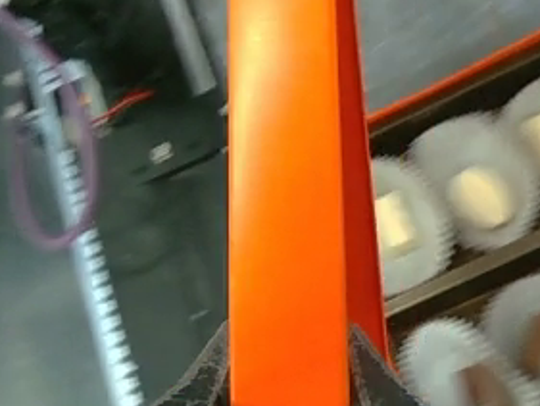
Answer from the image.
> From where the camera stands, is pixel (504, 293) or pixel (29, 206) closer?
pixel (504, 293)
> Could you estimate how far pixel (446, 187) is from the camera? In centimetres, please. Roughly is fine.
45
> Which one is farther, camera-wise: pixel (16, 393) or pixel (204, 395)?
pixel (16, 393)
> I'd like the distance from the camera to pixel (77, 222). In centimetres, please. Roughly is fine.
54
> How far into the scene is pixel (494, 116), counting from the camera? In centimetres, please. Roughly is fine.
45
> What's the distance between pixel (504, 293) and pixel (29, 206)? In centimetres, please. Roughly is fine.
34
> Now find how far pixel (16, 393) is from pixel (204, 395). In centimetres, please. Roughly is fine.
44
